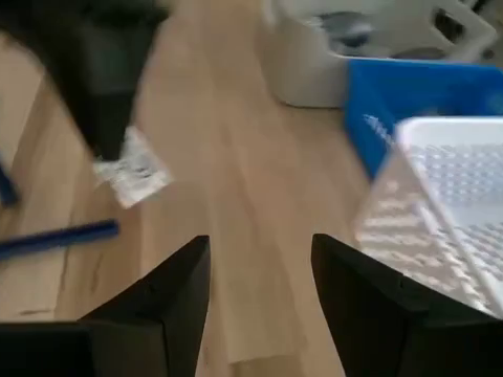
The white basket located at column 484, row 161 — how far ahead of the fingertips along the approach axis in centimeters? Answer in a sentence.
In the pointing direction, the distance still to close between the jaws and the white basket located at column 484, row 161 is 11.6 cm.

Quick one: lateral offset from the jaws to the white basket located at column 484, row 161 in centimeters? Answer in a sentence.
Laterally, the white basket located at column 484, row 161 lies away from the gripper tips by 15.3 cm right.

